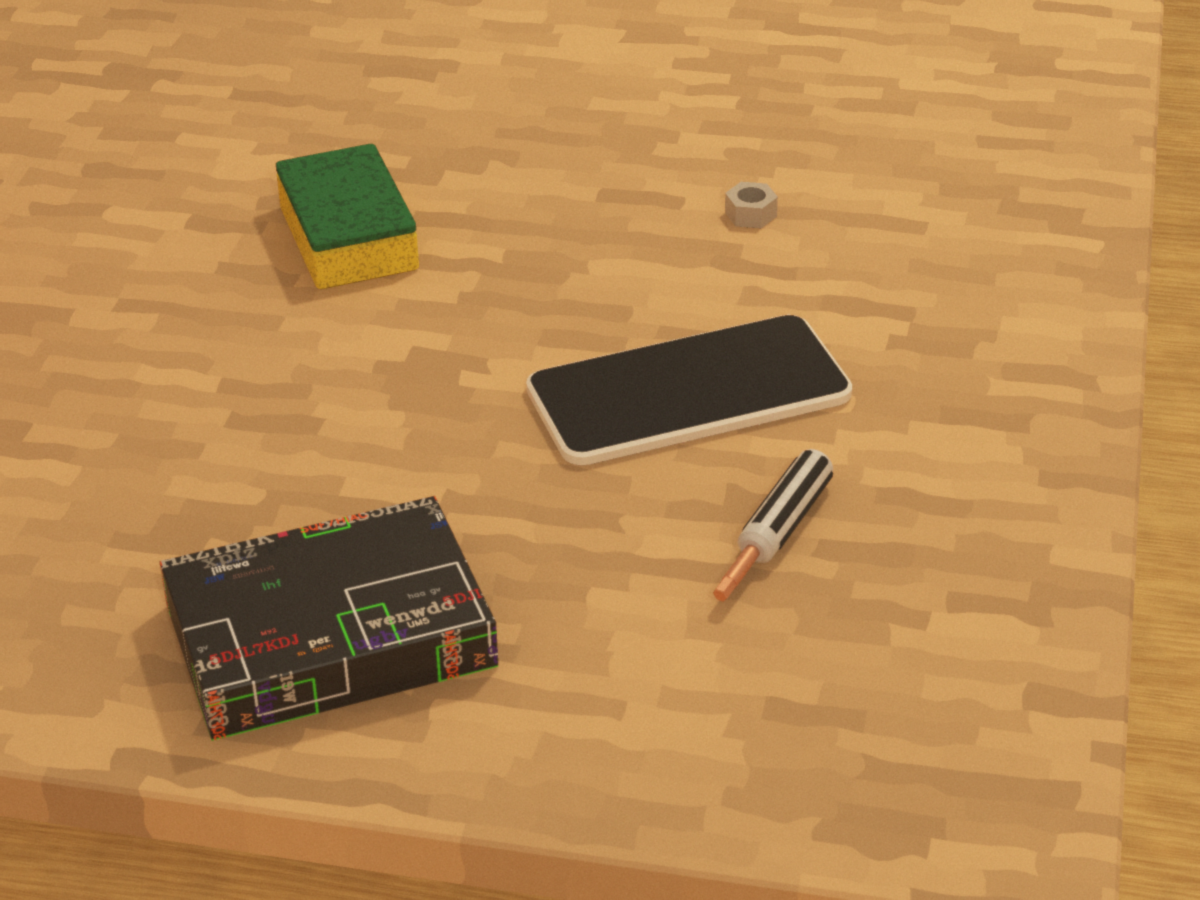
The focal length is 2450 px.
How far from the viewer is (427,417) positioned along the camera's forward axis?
1.25 m

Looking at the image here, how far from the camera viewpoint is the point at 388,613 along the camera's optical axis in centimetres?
108.8

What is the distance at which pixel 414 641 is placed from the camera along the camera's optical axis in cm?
107.5

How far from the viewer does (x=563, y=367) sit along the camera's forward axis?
126.2 cm

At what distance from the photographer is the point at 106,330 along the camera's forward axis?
130.7 centimetres

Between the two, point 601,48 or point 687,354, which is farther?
point 601,48

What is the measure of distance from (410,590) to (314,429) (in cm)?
16.7

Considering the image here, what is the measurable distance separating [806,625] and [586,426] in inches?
6.74

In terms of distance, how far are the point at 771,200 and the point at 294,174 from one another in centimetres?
26.7

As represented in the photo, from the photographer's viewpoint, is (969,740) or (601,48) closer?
(969,740)

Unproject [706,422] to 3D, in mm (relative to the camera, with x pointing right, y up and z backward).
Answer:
(53, 14, -1225)

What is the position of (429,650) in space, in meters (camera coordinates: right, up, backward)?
(-0.075, -0.088, -1.080)

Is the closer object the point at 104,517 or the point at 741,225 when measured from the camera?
the point at 104,517

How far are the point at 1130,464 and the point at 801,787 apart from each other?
277 mm

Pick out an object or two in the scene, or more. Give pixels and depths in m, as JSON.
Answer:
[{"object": "box", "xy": [327, 616], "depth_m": 1.087}, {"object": "nut", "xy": [751, 204], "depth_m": 1.369}]

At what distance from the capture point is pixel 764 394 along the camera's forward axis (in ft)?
4.08

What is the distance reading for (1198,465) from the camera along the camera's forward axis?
8.108ft

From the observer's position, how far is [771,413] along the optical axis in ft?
4.04
